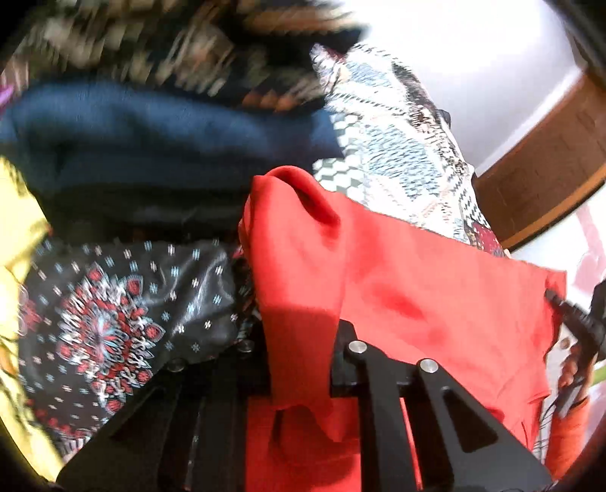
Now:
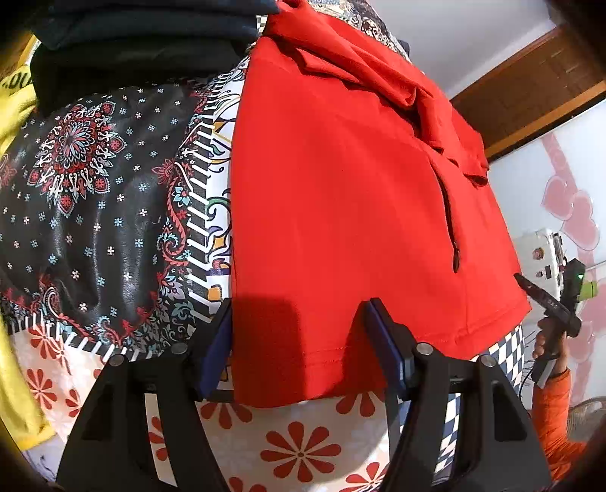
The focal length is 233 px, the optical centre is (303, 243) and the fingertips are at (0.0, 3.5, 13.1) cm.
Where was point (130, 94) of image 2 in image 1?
[159, 258]
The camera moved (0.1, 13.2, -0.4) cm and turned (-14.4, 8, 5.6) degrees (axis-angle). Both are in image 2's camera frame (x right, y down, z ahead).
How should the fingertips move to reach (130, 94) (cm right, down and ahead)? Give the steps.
Same point in image 1: (159, 258)
Lens distortion: too large to triangulate
Depth ≈ 13.7 cm
Right of the camera ≈ -16.2 cm
Down from the camera ≈ -14.0 cm
From the fingertips = (right, down, depth) - fingertips = (-16.2, -14.0, 13.7) - (0.0, 3.5, 13.1) = (-16.2, -17.5, 0.6) cm
Between the fingers? no
